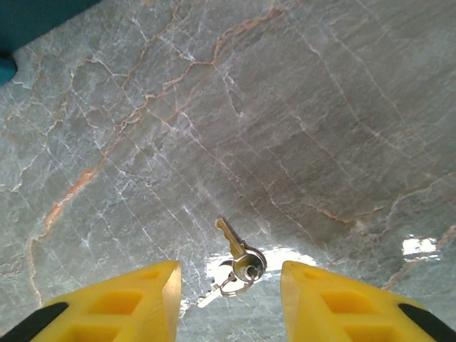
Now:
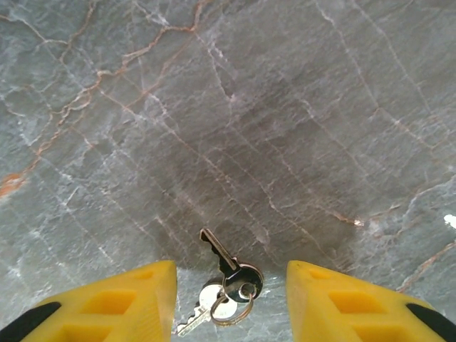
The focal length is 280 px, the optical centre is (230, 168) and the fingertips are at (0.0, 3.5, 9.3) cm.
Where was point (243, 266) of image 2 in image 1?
[248, 252]
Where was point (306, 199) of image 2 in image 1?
[300, 197]
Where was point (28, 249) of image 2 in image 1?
[95, 226]
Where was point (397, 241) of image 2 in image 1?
[382, 239]
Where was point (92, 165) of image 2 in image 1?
[140, 165]
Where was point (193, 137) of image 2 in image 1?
[211, 144]
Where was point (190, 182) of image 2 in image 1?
[209, 180]
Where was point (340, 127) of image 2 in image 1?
[327, 138]
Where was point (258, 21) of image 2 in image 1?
[260, 55]
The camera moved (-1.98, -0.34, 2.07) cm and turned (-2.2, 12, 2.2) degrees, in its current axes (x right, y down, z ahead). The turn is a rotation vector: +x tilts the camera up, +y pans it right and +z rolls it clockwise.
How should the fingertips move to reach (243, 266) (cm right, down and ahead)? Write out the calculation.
Match in image 1: (248, 252)
Lens distortion: small
Corrected for the turn = (248, 252) rotated by (2.2, -12, -2.2) degrees = (192, 241)
Disparity in x = 192 - 243 = -51 px
Pixels from centre = 192 - 230 = -38 px
Depth = (focal length * move right - pixels from centre * move ahead) / disparity = (280 * (-1.98) - (-38) * 2.07) / (-51) = (-554.4 - (-78.66)) / (-51) = -475.74 / (-51) = 9.3 cm
Right of the camera = (x - centre x) * depth / focal length = (243 - 230) * 9.3 / 280 = 0.4 cm
Down from the camera = (y - centre y) * depth / focal length = (266 - 168) * 9.3 / 280 = 3.3 cm
Offset = (right, down, depth) - fingertips = (0.4, 3.3, 9.3) - (0.0, 3.5, 9.3) = (0.4, -0.2, 0.0) cm
If I closed now, would that point be between the fingertips? yes
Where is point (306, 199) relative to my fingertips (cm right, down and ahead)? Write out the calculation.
Match in image 1: (300, 197)
Lens distortion: small
Corrected for the turn = (300, 197) rotated by (2.2, -12, -2.2) degrees = (241, 184)
Disparity in x = 241 - 306 = -65 px
Pixels from centre = 241 - 230 = 11 px
Depth = (focal length * move right - pixels from centre * move ahead) / disparity = (280 * (-1.98) - 11 * 2.07) / (-65) = (-554.4 - 22.77) / (-65) = -577.17 / (-65) = 8.9 cm
Right of the camera = (x - centre x) * depth / focal length = (306 - 230) * 8.9 / 280 = 2.4 cm
Down from the camera = (y - centre y) * depth / focal length = (199 - 168) * 8.9 / 280 = 1.0 cm
Offset = (right, down, depth) - fingertips = (2.4, 1.0, 8.9) - (0.0, 3.5, 9.3) = (2.4, -2.5, -0.4) cm
If I closed now, would that point be between the fingertips? no
